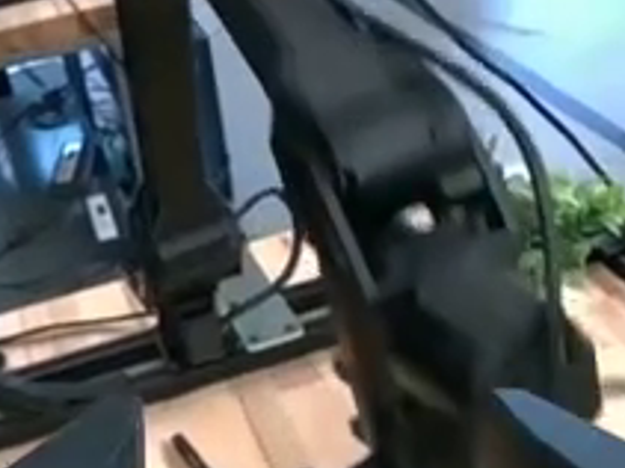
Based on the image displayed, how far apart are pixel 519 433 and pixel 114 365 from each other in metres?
0.72

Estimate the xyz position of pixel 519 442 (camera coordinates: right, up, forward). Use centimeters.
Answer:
(2.2, -2.2, 10.4)

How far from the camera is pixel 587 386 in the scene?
0.38m

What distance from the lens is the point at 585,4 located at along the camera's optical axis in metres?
3.80

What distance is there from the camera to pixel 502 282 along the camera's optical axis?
0.38m

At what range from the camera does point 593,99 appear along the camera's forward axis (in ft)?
10.22

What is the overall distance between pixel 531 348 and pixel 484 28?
3505mm

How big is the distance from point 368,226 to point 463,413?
0.08 m

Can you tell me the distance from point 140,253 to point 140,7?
0.694ft

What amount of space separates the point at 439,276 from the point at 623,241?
529 millimetres

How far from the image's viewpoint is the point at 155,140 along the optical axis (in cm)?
63.9

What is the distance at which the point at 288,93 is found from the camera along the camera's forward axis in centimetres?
39.6

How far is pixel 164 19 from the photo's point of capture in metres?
0.58

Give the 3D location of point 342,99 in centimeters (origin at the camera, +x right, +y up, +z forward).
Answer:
(1.1, 5.4, 39.4)

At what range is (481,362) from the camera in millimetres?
356

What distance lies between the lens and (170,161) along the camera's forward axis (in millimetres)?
652

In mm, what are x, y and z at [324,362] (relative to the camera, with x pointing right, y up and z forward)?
(8, -107, 797)
